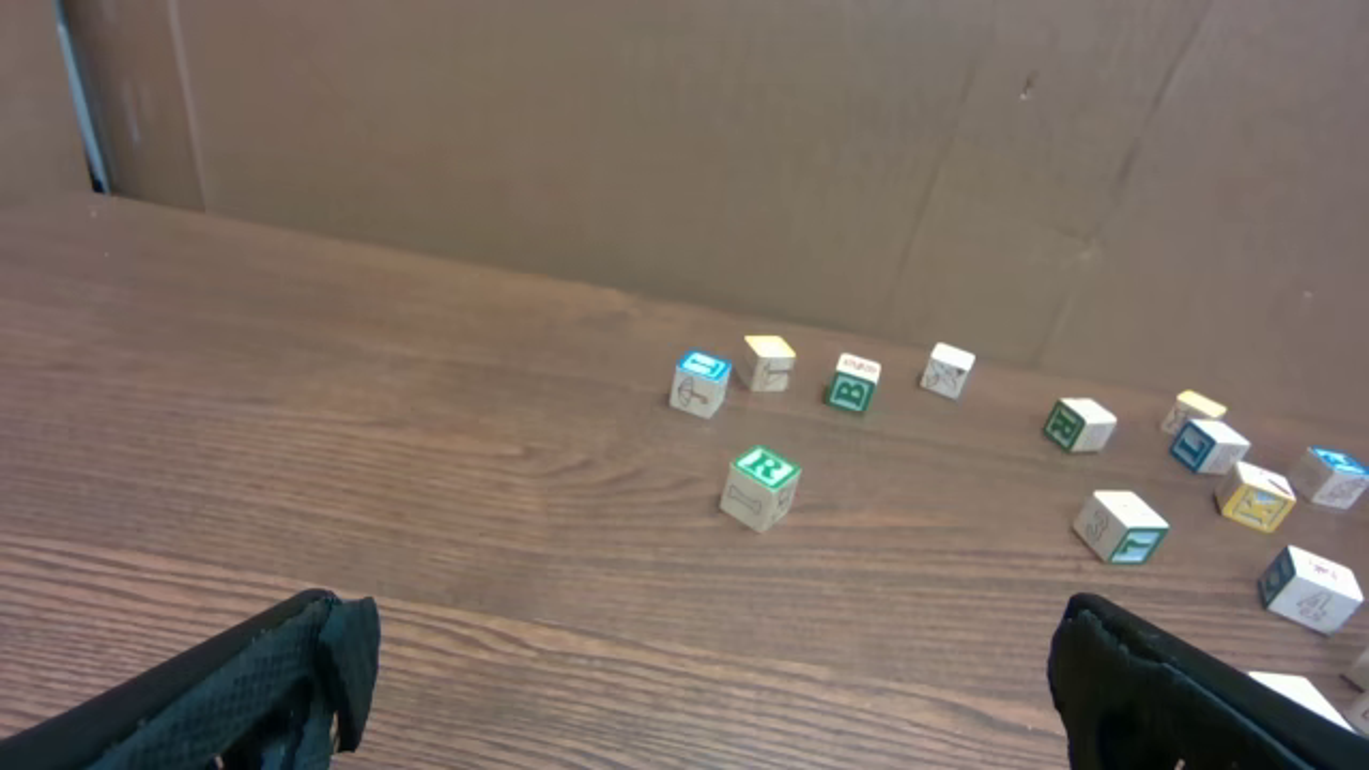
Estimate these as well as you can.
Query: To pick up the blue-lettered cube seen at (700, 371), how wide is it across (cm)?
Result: 3.6 cm
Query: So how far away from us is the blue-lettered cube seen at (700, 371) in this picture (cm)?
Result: 45.0 cm
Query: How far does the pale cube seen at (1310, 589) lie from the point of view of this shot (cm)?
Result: 37.1 cm
